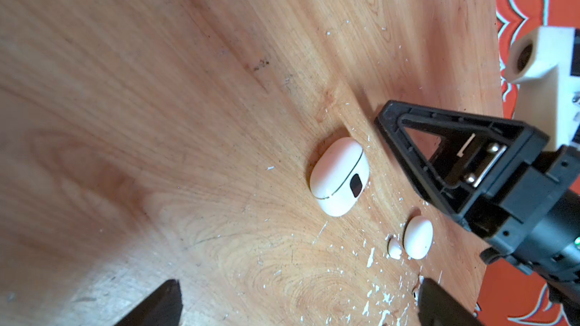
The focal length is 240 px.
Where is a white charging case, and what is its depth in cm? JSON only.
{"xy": [338, 181], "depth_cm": 16.9}
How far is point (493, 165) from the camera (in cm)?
14.3
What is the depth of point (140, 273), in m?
0.115
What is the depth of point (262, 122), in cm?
15.0
